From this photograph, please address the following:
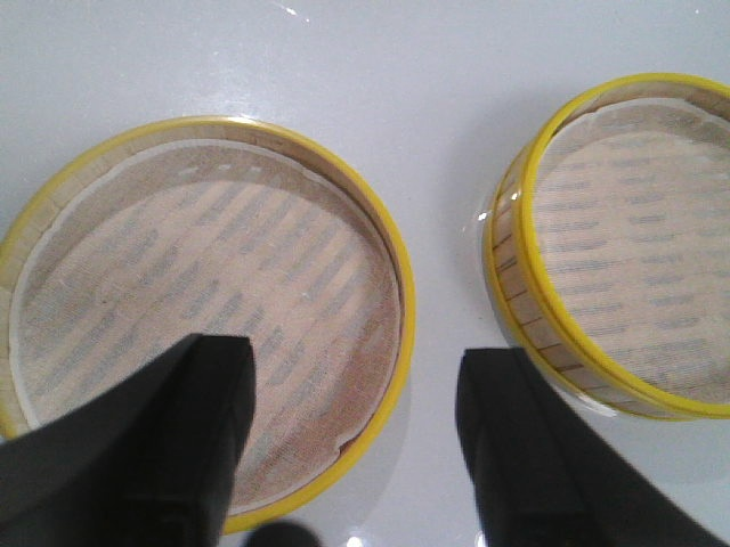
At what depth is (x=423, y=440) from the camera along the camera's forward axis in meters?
0.351

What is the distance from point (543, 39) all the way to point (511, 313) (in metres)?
0.234

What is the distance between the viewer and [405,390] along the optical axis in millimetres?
360

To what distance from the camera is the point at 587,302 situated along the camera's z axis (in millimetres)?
355

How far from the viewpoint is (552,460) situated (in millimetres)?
81

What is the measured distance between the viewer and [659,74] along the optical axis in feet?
1.218

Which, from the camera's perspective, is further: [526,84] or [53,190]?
[526,84]

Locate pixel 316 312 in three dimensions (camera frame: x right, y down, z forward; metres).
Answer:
(-0.030, 0.040, 0.342)

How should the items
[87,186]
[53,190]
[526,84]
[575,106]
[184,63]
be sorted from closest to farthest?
[53,190], [87,186], [575,106], [184,63], [526,84]

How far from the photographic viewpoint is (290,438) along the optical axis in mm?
318

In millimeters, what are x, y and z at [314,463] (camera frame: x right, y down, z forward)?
(-29, 119, 310)

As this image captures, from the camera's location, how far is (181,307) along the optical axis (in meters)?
0.337

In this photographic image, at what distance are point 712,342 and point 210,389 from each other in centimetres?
36.1

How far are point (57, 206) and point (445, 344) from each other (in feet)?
0.818

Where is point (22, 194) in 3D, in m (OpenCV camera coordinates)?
(-0.223, -0.035, 0.366)

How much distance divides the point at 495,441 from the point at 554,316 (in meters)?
0.244

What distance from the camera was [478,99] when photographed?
42.7cm

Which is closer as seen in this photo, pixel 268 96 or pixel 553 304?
pixel 553 304

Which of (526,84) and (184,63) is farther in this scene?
(526,84)

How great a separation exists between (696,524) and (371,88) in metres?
0.385

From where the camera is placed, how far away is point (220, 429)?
0.295 feet

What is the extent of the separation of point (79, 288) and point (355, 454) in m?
0.189

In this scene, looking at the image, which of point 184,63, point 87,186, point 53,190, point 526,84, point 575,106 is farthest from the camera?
point 526,84
